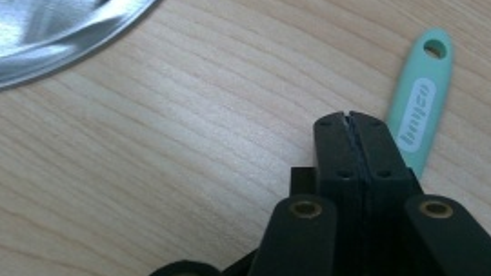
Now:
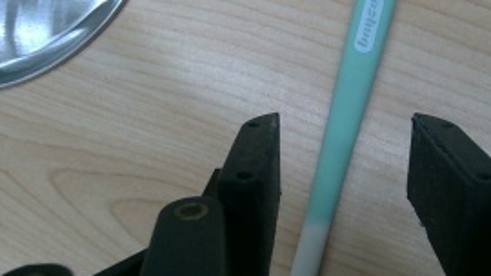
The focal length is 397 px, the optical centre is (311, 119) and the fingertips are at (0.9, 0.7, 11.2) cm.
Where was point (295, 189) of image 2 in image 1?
out of view
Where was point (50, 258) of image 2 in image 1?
out of view
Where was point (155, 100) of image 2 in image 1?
[146, 165]
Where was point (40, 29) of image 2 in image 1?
[9, 31]
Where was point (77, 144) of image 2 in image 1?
[15, 205]
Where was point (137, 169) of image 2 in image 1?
[96, 262]
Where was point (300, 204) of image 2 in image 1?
out of view
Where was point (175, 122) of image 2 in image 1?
[166, 202]
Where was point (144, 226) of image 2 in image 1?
out of view
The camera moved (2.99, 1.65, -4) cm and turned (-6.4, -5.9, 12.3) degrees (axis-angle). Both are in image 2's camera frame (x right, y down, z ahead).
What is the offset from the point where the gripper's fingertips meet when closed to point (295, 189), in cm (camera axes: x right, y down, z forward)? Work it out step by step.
Match in image 1: out of view, so can't triangulate
Estimated depth ≈ 14.8 cm
Right of the camera = (x − centre x) × depth ÷ focal length = (295 − 311) × 14.8 ÷ 397 = -0.6 cm
Down from the camera = (y − centre y) × depth ÷ focal length = (189 − 119) × 14.8 ÷ 397 = 2.6 cm
Offset = (right, down, depth) − fingertips = (-0.6, 2.6, 14.8) − (0.9, 0.7, 11.2) = (-1.5, 1.9, 3.6) cm
Is that point where the fingertips would close? no
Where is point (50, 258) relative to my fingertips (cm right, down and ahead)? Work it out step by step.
Match in image 1: out of view, so can't triangulate
Estimated depth ≈ 14.9 cm
Right of the camera ≈ -10.0 cm
Down from the camera ≈ 5.3 cm
Offset = (right, down, depth) − fingertips = (-10.0, 5.3, 14.9) − (0.9, 0.7, 11.2) = (-10.9, 4.6, 3.7) cm
Is that point where the fingertips would close? no
